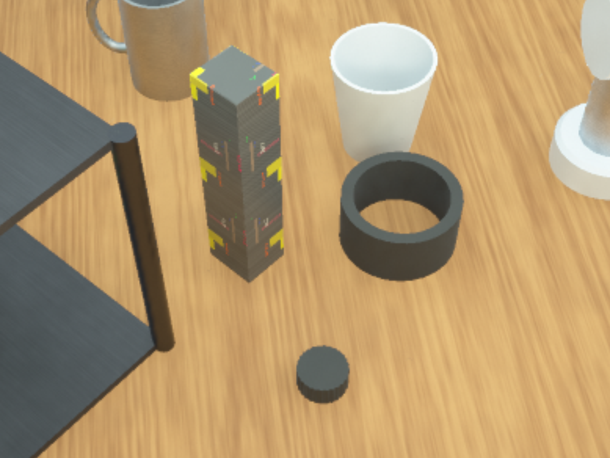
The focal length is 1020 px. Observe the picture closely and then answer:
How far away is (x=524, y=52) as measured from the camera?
980 mm

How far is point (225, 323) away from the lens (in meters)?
0.784

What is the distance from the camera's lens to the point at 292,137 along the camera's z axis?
0.912 meters

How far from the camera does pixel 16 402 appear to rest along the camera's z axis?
73.0 cm

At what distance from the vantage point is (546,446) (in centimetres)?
71.9

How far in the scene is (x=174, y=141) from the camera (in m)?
0.909

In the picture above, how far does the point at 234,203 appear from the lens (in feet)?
2.436
